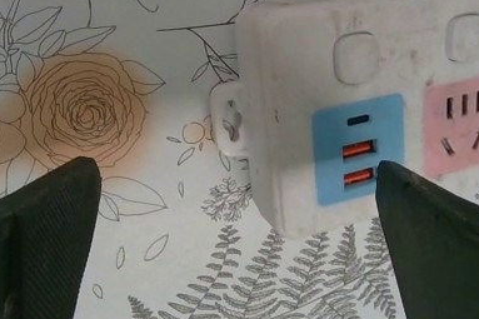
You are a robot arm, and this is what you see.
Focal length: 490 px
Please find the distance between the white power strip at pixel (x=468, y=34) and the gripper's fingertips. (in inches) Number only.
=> 3.6
